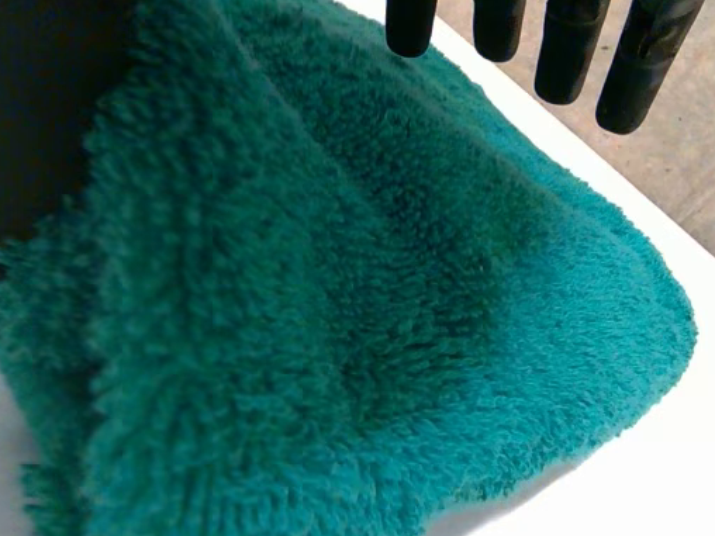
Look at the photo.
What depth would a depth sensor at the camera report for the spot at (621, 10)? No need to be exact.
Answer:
By my estimate, the spot at (621, 10) is 64 cm from the camera.
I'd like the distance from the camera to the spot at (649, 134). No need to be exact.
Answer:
The camera's distance to the spot at (649, 134) comes out to 63 cm.
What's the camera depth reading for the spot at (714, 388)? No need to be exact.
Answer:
The estimated depth of the spot at (714, 388) from the camera is 25 cm.
